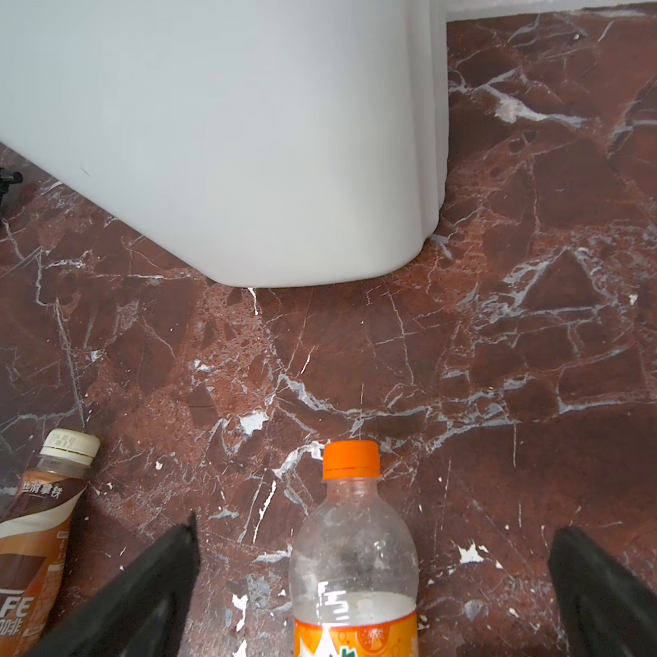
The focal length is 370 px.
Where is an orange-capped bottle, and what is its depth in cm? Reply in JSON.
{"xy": [351, 568], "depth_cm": 15.9}
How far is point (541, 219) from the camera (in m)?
0.251
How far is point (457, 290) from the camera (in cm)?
24.9
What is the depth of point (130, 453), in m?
0.278
